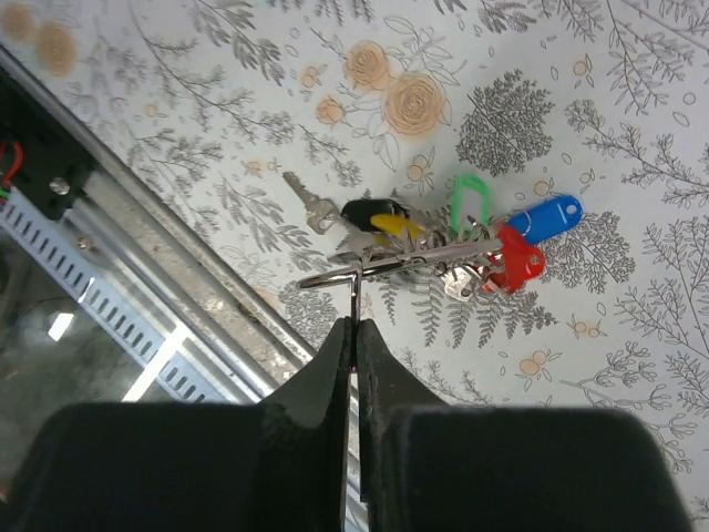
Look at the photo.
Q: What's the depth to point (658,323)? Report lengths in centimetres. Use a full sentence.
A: Point (658,323) lies at roughly 27.4 cm from the camera.
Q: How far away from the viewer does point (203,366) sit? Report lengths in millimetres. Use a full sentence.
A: Seen from the camera, point (203,366) lies at a depth of 371 mm.
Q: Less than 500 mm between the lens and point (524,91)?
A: Yep
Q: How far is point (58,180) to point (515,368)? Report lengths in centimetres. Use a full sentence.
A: As the crow flies, point (58,180) to point (515,368) is 38.8 cm.
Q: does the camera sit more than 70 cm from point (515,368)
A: Nope
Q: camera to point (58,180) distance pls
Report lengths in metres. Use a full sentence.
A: The distance from the camera to point (58,180) is 0.353 m.
